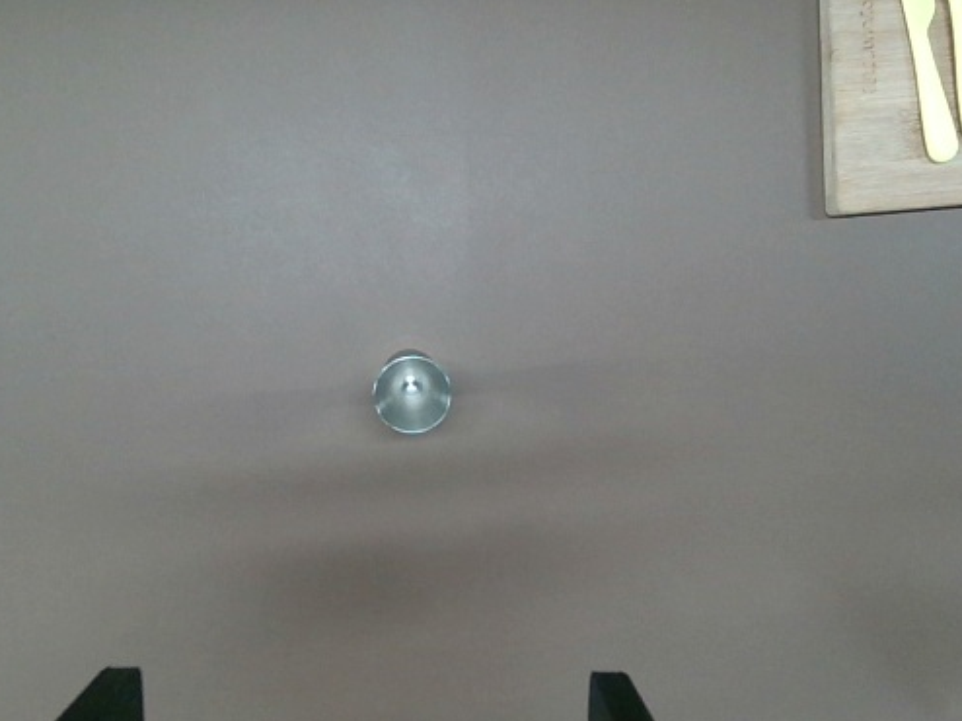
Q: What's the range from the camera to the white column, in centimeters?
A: not in this picture
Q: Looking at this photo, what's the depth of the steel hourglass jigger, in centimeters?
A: 55.1
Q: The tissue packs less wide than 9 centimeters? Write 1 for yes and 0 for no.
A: no tissue packs in view
